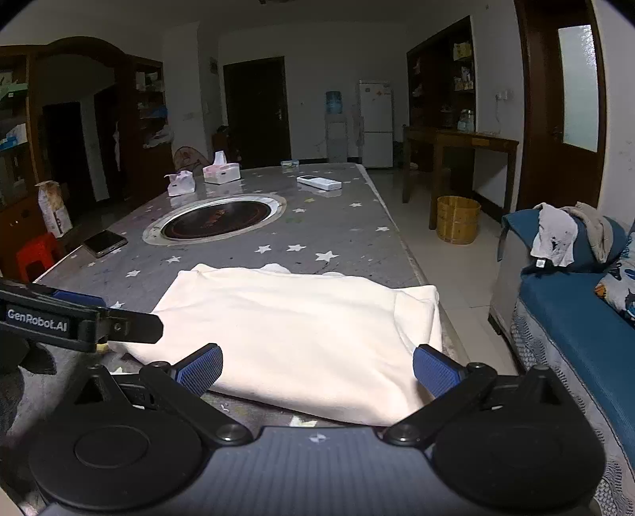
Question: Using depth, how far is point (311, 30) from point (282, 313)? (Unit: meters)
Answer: 5.279 meters

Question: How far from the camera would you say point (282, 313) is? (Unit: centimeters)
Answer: 25.5 centimeters

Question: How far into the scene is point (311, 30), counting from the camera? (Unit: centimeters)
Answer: 363.3 centimeters

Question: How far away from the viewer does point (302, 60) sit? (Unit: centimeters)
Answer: 393.4 centimeters

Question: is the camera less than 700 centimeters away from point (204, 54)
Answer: yes

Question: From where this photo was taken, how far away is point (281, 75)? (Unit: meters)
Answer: 4.095 meters

